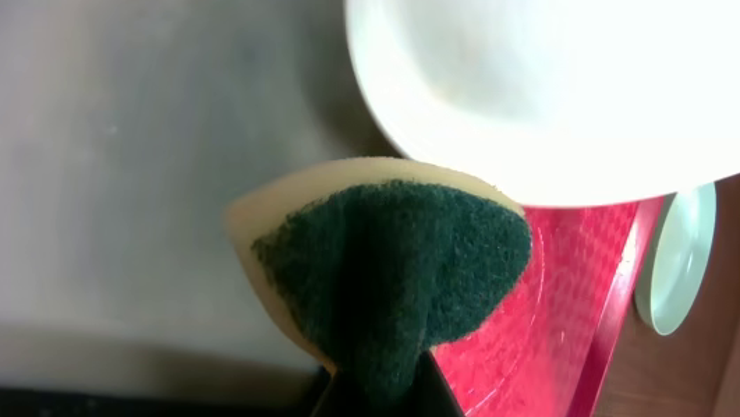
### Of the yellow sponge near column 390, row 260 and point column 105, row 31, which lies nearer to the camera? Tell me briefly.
Pretty sure it's the yellow sponge near column 390, row 260.

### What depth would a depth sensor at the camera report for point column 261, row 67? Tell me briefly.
That's 6.5 in.

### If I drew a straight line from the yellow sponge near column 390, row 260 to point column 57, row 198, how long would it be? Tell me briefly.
That's roughly 4.4 in.

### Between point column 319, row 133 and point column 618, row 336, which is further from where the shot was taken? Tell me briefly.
I'd go with point column 618, row 336.

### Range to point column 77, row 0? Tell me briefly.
Its depth is about 5.1 in.

